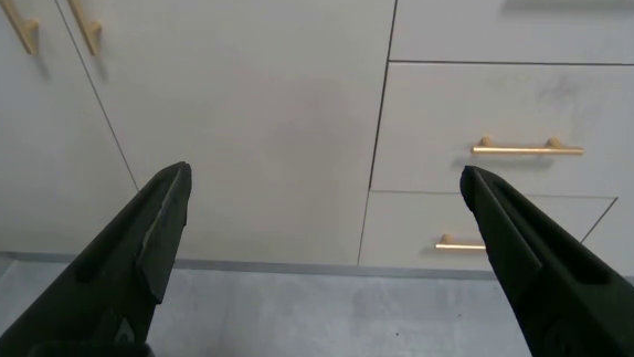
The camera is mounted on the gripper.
Depth-wise, of the spot at pixel (267,8) and the spot at pixel (602,184), the nearer is the spot at pixel (267,8).
The distance from the spot at pixel (320,121) to the spot at pixel (267,8) is 14.5 centimeters.
The spot at pixel (256,285) is at a depth of 70.0 centimeters.
A string stretched from the spot at pixel (244,91) to the spot at pixel (474,335) would measure 57.7 centimeters.
The range from the camera to the spot at pixel (255,285) is 70.0 centimeters.
The depth of the spot at pixel (320,121) is 45.6 centimeters.
Of the spot at pixel (244,91) and the spot at pixel (474,335), the more distant from the viewpoint is the spot at pixel (474,335).
